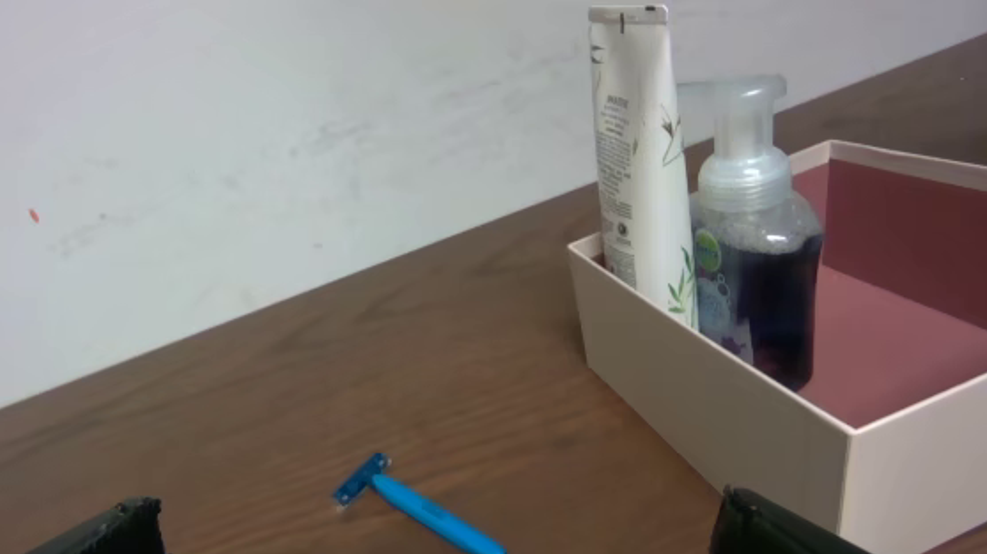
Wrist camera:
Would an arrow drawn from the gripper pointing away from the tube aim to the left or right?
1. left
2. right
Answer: 1
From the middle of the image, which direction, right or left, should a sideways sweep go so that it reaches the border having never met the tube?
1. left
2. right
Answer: 1
